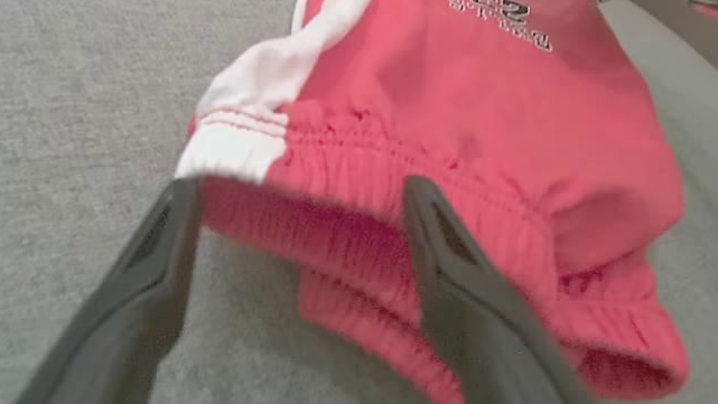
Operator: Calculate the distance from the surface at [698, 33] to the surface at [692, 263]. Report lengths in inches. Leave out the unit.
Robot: 27.9
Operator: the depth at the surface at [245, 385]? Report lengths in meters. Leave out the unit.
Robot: 0.123
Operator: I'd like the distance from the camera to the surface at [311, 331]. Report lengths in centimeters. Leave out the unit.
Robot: 13.9
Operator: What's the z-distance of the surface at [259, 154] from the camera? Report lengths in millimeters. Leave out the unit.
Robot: 110
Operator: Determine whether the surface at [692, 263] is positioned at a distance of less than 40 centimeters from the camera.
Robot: Yes
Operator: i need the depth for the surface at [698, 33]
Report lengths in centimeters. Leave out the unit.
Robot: 81.3
